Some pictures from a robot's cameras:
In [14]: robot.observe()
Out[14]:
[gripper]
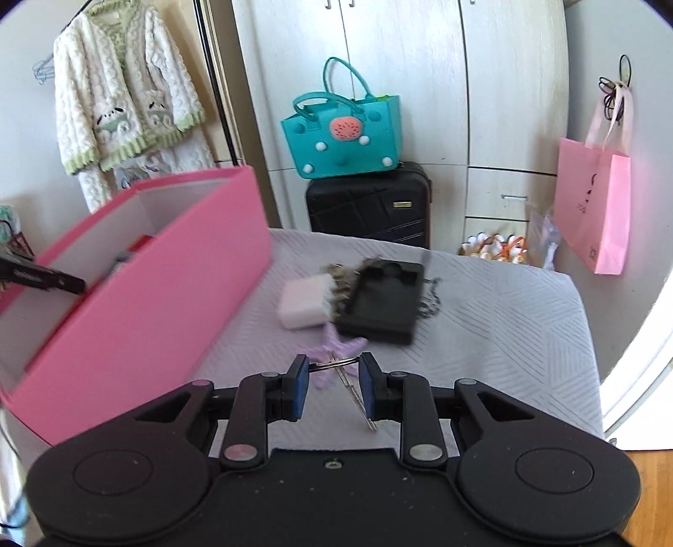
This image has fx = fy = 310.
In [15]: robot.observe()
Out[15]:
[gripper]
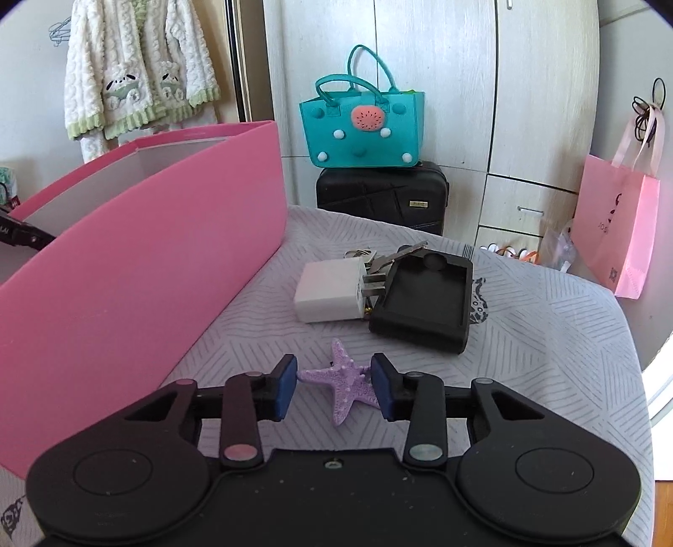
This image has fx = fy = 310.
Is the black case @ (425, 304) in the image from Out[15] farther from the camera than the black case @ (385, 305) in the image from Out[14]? Nope
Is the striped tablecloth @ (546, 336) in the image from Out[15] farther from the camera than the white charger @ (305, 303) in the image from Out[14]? Nope
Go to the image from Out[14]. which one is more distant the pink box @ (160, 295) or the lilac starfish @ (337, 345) The lilac starfish
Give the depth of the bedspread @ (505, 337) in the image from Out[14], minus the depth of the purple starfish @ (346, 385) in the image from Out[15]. 6.6cm
